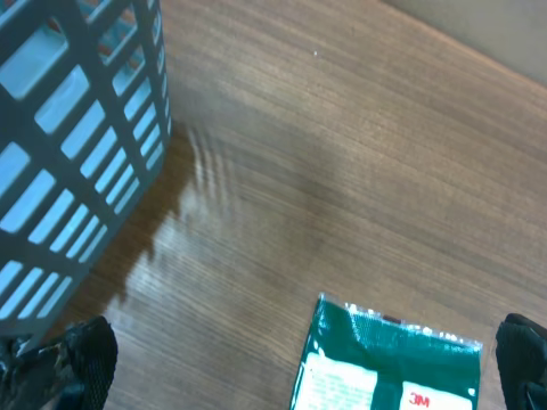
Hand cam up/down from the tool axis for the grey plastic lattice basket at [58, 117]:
Up.
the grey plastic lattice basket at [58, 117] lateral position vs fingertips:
Left: 3.8 in.
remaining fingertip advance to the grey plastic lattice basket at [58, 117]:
2.9 in.
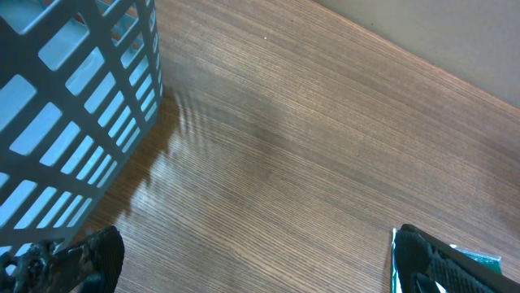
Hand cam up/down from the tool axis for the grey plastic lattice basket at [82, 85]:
Up.
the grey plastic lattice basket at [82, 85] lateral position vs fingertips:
Left: 3.9 in.
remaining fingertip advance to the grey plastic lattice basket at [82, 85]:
2.9 in.
